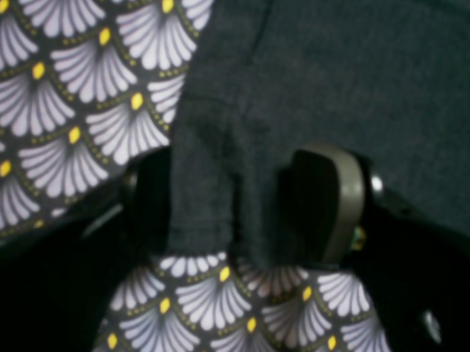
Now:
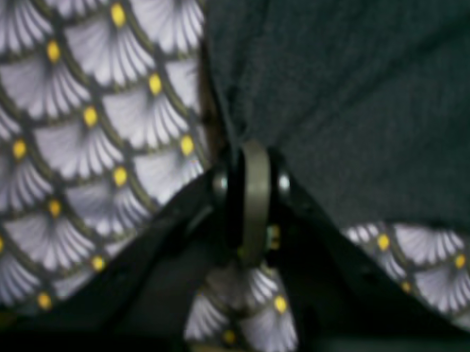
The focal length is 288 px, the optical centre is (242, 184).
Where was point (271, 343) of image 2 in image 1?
out of view
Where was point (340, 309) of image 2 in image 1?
on the gripper
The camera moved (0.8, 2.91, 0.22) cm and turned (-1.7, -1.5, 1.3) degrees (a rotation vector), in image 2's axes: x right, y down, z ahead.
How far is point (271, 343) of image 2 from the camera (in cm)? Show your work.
Match in image 1: out of view, so can't triangulate
Depth by eye: about 13.0 cm
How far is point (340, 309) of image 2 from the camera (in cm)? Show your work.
Match in image 1: it moves with the camera, so can't triangulate
Depth by eye: about 6.2 cm
